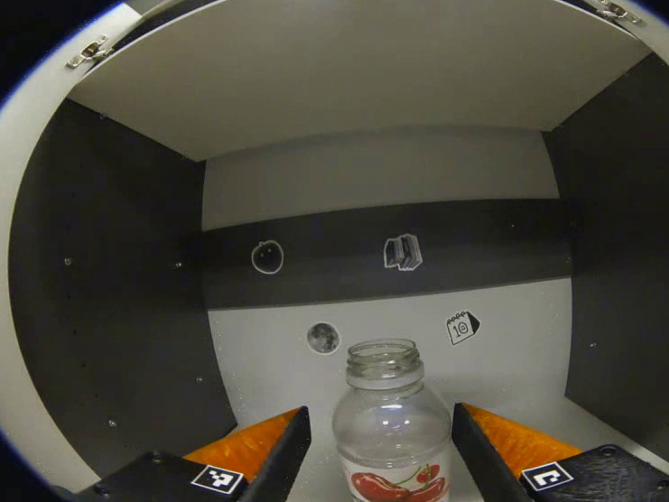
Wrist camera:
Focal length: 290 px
depth of the point at (410, 188)
Measure in millimeters. Number only.
=> 323
For this image, is the camera closer to the point at (155, 364) or not, when compared with the point at (367, 103)? Return a boolean.
=> true
Give me the depth of the point at (191, 107). Measure in millimeters. Number only.
=> 231
what is distance of the point at (506, 255) to the camera
Measure in millimeters. Number only.
=> 300
How far does the point at (349, 199) lie from the point of view of this shot, in millimeters? Number only.
=> 332
How far does the camera sit from the point at (272, 302), in millimeters? Number only.
=> 337
Any idea how far the point at (410, 188) is from the point at (349, 199), in millimeters? Number only.
=> 71
